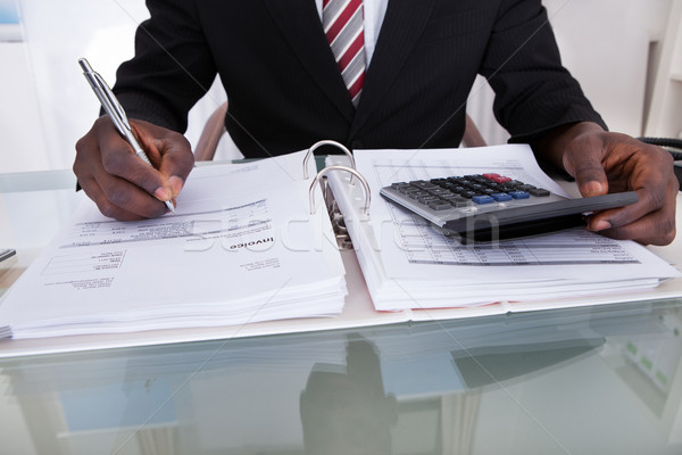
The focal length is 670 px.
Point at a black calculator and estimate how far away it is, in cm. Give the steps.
Location: (496, 205)
Endpoints: (380, 191), (632, 203)
Size in the image = √((632 - 380)² + (203 - 191)²) = 252 px
Actual size ≈ 18.1 cm
Depth = focal length × actual size / size in the image = 670 × 18.1 / 252 = 48.1 cm
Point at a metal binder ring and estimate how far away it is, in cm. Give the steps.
Location: (340, 168)
Endpoints: (312, 183), (368, 188)
Size in the image = √((368 - 312)² + (188 - 183)²) = 56 px
Actual size ≈ 4.1 cm
Depth = focal length × actual size / size in the image = 670 × 4.1 / 56 = 49.1 cm
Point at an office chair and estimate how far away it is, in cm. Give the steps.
Location: (219, 130)
Endpoints: (199, 137), (479, 134)
Size in the image = √((479 - 199)² + (137 - 134)²) = 280 px
Actual size ≈ 41.4 cm
Depth = focal length × actual size / size in the image = 670 × 41.4 / 280 = 99.1 cm
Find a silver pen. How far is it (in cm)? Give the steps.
Location: (115, 112)
Endpoints: (81, 58), (174, 211)
Size in the image = √((174 - 81)² + (211 - 58)²) = 179 px
Actual size ≈ 14.3 cm
Depth = focal length × actual size / size in the image = 670 × 14.3 / 179 = 53.5 cm
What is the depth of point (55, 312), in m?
0.412
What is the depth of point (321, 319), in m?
0.428
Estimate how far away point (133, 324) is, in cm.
41.6
